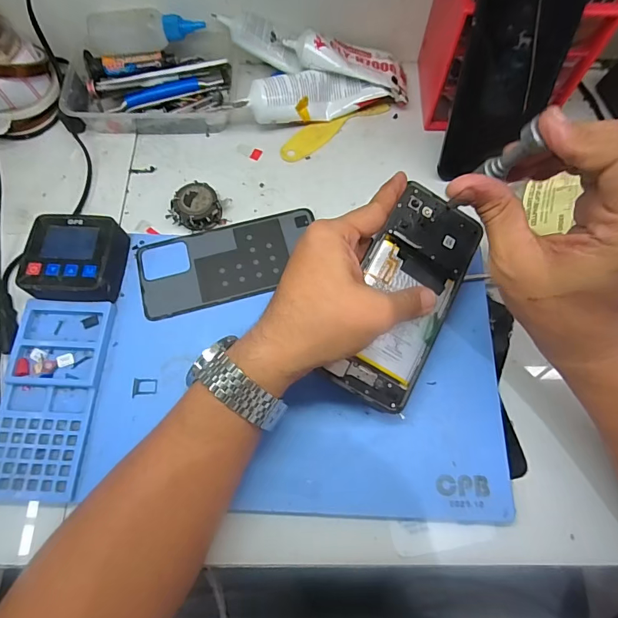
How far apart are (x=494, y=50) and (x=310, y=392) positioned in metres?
0.305

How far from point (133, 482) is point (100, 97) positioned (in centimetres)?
39.1

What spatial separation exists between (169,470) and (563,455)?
28.0 cm

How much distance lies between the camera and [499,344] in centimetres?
33.7

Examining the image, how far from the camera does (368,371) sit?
289 mm

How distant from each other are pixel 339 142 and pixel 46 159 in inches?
11.64

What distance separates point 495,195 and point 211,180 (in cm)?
27.1

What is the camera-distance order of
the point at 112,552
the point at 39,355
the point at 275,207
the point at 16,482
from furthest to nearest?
the point at 275,207 → the point at 39,355 → the point at 16,482 → the point at 112,552

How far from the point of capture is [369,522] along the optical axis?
293 mm

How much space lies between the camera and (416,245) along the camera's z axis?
0.313 meters

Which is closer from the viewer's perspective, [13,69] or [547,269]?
[547,269]

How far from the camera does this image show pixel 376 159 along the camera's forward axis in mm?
409

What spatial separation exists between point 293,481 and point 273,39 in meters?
0.415

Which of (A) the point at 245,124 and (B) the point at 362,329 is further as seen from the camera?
(A) the point at 245,124

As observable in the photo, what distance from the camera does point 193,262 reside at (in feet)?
1.182

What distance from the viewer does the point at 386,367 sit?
293mm

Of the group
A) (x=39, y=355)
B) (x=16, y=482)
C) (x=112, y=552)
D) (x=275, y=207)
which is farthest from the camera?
(x=275, y=207)

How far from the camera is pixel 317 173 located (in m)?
0.405

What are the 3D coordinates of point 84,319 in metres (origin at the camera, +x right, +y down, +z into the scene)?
(-0.183, 0.009, 0.335)

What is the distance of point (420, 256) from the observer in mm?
311

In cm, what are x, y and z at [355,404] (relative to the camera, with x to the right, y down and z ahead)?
(3.5, 7.3, 31.4)

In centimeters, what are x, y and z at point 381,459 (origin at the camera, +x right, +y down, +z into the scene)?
(5.3, 11.0, 30.0)
